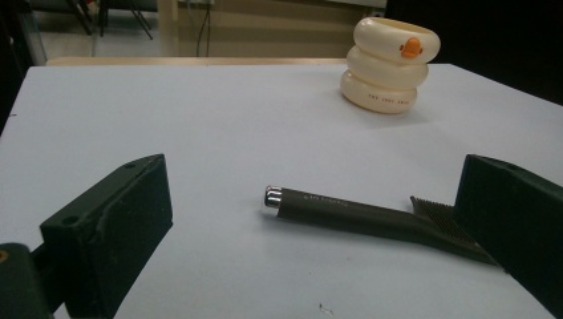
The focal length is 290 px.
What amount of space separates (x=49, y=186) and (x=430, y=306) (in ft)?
0.782

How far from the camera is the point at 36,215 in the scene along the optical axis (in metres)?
0.160

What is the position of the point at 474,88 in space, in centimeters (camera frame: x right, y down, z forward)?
(36.8, -13.6, 54.5)

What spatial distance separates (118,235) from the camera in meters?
0.064

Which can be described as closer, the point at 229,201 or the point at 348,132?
the point at 229,201

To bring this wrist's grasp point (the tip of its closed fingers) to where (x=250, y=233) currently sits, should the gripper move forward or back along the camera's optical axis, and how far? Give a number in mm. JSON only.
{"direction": "forward", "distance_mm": 65}

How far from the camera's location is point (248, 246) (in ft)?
0.559

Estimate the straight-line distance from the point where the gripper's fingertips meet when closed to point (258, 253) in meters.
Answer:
0.075

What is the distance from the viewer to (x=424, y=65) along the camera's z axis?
343 mm

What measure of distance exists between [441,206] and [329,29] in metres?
1.791

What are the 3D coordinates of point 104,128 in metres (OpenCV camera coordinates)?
(-0.151, -0.027, 0.244)

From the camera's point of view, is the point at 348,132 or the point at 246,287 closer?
the point at 246,287

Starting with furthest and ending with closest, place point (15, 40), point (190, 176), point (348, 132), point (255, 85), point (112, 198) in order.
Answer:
point (15, 40) → point (255, 85) → point (348, 132) → point (190, 176) → point (112, 198)

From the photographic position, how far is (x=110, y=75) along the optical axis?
1.097 feet

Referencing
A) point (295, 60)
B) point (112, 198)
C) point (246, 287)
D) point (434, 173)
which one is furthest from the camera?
point (295, 60)

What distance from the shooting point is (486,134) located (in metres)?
0.372

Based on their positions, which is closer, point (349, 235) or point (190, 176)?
point (349, 235)

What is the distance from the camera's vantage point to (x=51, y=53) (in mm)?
2195

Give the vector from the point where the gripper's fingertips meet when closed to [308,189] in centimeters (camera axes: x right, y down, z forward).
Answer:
(1.1, 1.5, 10.9)

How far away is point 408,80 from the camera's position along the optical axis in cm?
33.9

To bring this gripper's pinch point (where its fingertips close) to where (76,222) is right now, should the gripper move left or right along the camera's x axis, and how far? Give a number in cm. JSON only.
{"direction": "left", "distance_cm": 4.9}

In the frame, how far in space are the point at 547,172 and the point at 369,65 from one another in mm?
226

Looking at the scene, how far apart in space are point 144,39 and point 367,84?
3023mm

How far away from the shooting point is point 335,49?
1886mm

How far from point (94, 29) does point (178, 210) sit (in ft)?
11.483

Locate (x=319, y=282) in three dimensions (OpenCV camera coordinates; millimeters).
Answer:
(21, 68, 159)

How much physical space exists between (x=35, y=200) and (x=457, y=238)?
26.6cm
